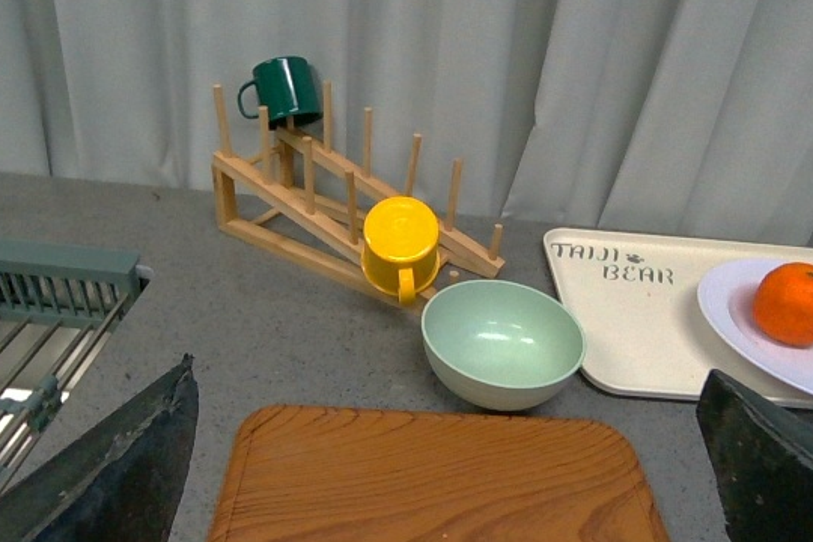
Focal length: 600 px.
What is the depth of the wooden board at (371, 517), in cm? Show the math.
True size ≈ 30.2 cm
Opposite edges: (214, 517), (660, 517)
Size in the image = 660 − 214 = 446 px
Depth = focal length × true size ÷ size in the image = 600 × 30.2 ÷ 446 = 40.6 cm
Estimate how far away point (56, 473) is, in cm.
7.1
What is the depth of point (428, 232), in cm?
52.9
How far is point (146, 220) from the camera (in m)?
0.728
